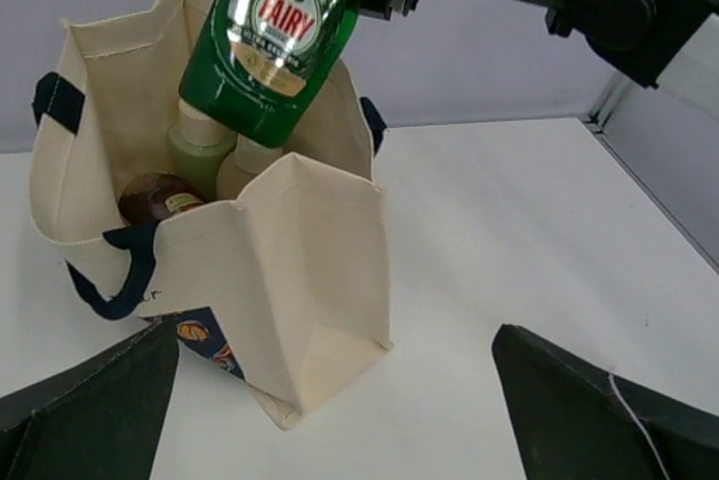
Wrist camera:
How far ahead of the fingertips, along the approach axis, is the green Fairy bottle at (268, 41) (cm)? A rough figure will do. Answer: 27 cm.
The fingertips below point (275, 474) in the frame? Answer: No.
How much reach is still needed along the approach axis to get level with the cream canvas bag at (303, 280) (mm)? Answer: 206 mm.
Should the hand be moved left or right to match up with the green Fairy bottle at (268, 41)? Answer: Left.
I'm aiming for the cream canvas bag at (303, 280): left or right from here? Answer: Left.
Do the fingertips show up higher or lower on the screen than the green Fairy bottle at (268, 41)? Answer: Lower.
